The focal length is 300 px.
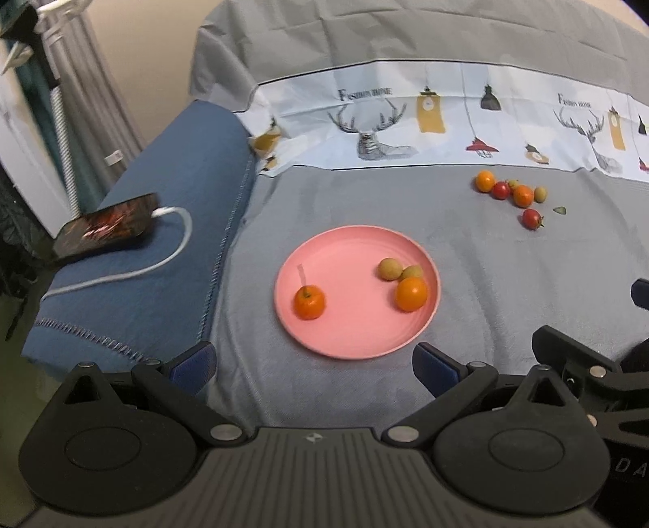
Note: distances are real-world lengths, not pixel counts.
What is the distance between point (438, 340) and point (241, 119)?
55.1 centimetres

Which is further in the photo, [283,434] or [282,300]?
[282,300]

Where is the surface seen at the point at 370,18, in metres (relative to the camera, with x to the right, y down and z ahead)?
(0.117, -0.554, 0.477)

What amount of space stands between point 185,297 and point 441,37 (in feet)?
2.388

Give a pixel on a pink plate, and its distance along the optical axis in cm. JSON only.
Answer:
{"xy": [349, 341], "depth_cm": 33.4}

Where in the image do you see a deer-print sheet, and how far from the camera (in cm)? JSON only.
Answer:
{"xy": [405, 121], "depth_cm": 61.6}

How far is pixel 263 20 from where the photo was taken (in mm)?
491

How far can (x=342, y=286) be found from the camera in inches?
15.07

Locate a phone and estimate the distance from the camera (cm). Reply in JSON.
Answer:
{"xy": [106, 227], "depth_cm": 28.0}

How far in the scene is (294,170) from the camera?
0.575m

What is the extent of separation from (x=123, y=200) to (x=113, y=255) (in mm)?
117

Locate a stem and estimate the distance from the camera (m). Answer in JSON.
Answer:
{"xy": [303, 276], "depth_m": 0.397}

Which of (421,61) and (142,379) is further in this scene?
(421,61)

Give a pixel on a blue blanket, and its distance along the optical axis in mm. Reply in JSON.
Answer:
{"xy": [170, 227], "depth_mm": 310}

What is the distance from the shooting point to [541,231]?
387 millimetres

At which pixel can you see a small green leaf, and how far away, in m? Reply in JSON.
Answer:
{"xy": [561, 210], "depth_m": 0.403}

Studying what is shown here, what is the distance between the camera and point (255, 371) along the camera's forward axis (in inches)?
12.62

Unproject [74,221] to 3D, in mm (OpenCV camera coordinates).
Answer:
(-319, -66, 298)

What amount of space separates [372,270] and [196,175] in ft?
0.926

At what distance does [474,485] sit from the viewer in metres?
0.041

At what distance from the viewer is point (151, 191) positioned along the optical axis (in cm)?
34.8

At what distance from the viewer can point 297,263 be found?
0.404 m

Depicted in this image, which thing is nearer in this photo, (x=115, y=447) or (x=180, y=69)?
(x=115, y=447)
